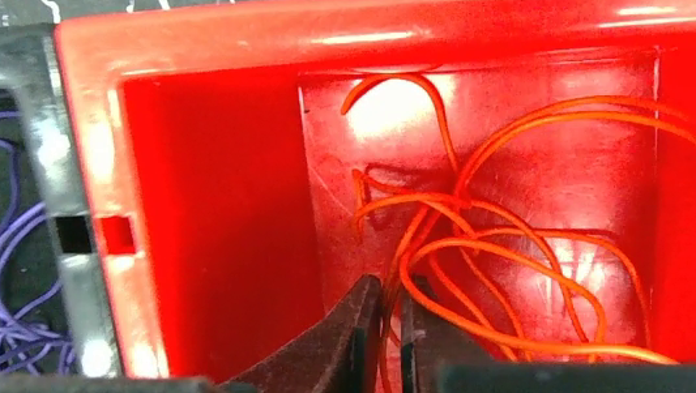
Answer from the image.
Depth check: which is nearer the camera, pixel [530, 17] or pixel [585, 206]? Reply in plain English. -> Comparing pixel [530, 17] and pixel [585, 206], the smaller distance from the camera belongs to pixel [530, 17].
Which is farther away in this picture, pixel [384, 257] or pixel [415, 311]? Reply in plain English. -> Of the pair pixel [384, 257] and pixel [415, 311], the one farther out is pixel [384, 257].
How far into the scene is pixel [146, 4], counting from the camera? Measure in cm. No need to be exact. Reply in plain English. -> The estimated depth of pixel [146, 4] from the camera is 18cm.
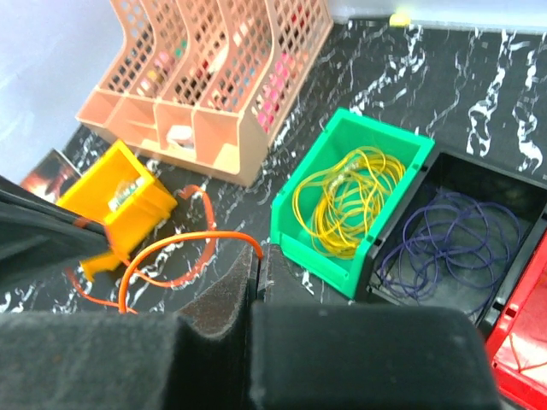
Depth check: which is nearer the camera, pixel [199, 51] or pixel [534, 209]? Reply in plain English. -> Comparing pixel [199, 51] and pixel [534, 209], the smaller distance from the camera belongs to pixel [534, 209].
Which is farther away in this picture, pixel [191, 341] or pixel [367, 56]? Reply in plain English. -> Of the pair pixel [191, 341] and pixel [367, 56], the one farther out is pixel [367, 56].
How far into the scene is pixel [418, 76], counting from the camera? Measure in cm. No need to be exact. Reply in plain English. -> The estimated depth of pixel [418, 76] from the camera is 51cm.
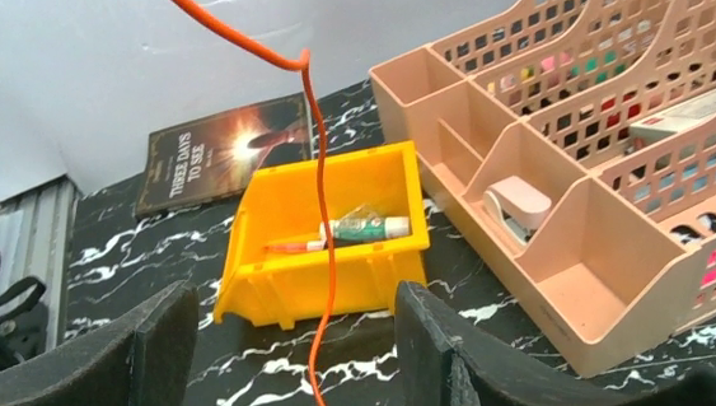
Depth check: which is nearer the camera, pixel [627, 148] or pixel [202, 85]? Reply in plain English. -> Comparing pixel [627, 148] and pixel [202, 85], the smaller distance from the camera belongs to pixel [627, 148].
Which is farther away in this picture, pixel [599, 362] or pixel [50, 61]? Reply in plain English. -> Of the pair pixel [599, 362] and pixel [50, 61], the one farther out is pixel [50, 61].
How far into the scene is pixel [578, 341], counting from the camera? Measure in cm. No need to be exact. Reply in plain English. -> The estimated depth of pixel [578, 341] from the camera is 35cm.
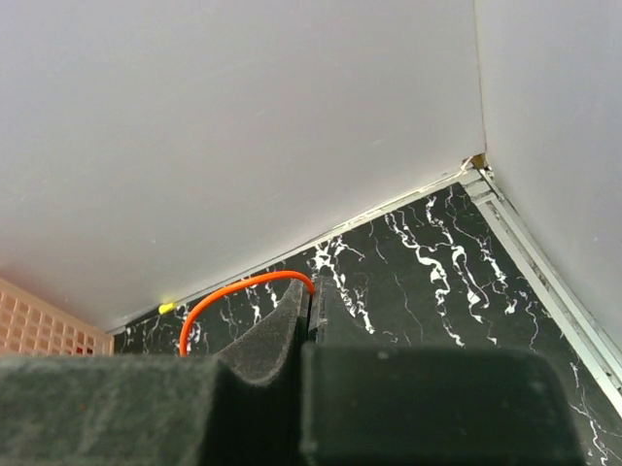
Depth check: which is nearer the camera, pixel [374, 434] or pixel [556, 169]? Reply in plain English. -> Comparing pixel [374, 434] and pixel [556, 169], the smaller distance from the camera belongs to pixel [374, 434].
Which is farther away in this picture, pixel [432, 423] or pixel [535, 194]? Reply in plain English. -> Of the pair pixel [432, 423] and pixel [535, 194], the one farther out is pixel [535, 194].
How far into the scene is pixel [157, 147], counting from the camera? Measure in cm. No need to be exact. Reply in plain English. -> The estimated depth of pixel [157, 147] from the camera is 55cm.
